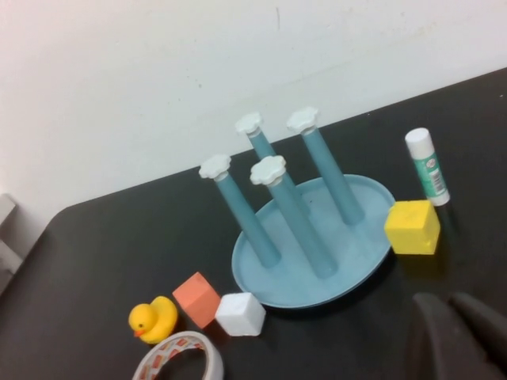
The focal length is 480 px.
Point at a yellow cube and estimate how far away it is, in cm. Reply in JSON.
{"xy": [413, 225], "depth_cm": 37.0}
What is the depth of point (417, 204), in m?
0.383
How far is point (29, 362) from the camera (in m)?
0.550
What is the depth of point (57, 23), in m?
0.631
